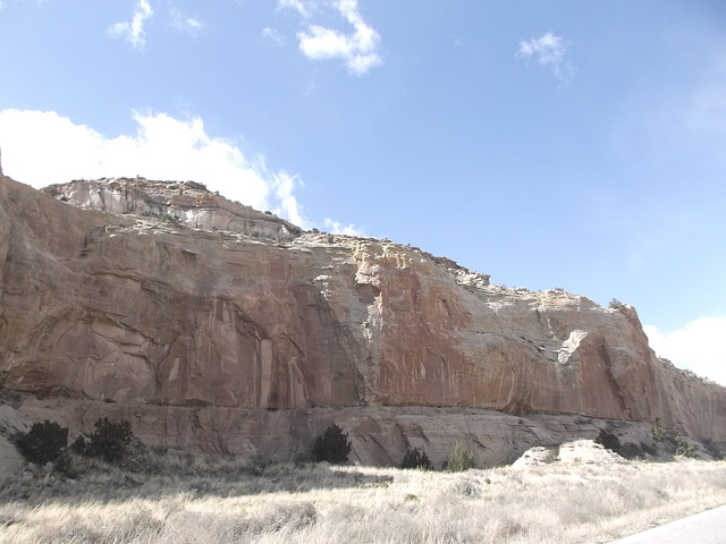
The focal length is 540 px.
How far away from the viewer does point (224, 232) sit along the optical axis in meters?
32.8

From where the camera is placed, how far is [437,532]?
9781mm

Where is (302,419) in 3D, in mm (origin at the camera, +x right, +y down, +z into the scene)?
(-3313, 8080, 29422)

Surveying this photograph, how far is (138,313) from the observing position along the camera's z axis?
26609 mm

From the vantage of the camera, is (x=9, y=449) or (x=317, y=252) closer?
(x=9, y=449)

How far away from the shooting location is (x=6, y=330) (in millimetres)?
21859

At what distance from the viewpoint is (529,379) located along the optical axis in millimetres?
38906

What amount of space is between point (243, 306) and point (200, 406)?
559 cm

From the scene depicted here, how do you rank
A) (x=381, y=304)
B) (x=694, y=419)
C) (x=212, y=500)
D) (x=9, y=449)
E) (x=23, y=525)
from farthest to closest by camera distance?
(x=694, y=419)
(x=381, y=304)
(x=9, y=449)
(x=212, y=500)
(x=23, y=525)

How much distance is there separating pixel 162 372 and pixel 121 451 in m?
5.66

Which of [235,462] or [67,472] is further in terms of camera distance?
[235,462]

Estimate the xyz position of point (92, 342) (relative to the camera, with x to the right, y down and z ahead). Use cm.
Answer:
(-1238, 325, 2467)

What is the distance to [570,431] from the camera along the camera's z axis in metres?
38.2

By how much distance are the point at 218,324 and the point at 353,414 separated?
8875 millimetres

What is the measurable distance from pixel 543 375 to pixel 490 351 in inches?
243

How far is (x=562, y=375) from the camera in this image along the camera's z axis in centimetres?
4141

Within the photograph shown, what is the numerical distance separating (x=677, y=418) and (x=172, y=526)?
2230 inches

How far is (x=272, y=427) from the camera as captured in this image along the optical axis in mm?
28406

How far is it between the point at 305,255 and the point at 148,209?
23133 mm

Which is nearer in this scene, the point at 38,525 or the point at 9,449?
the point at 38,525

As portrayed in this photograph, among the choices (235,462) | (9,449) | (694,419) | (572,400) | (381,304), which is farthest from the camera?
(694,419)

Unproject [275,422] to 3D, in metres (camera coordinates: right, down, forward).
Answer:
(-4.69, 8.01, 28.73)

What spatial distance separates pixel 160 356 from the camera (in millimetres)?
26781
